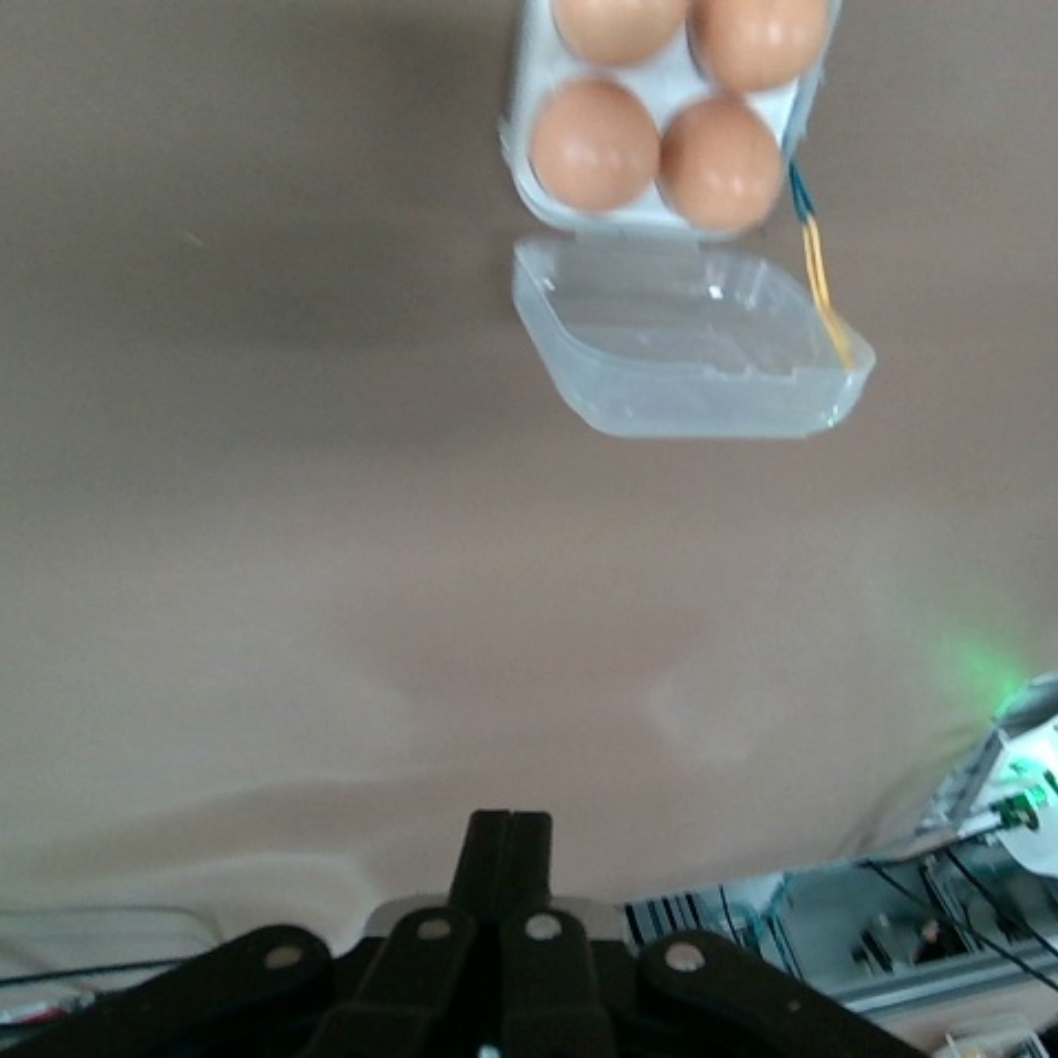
Q1. Estimate the egg near (591, 148)'s real width, not how big it looks in the image. Answer in millimeters.
A1. 44

Q2. Please tell me the depth of the egg near (591, 148) as seen from the camera. Answer in millimeters.
A2. 280

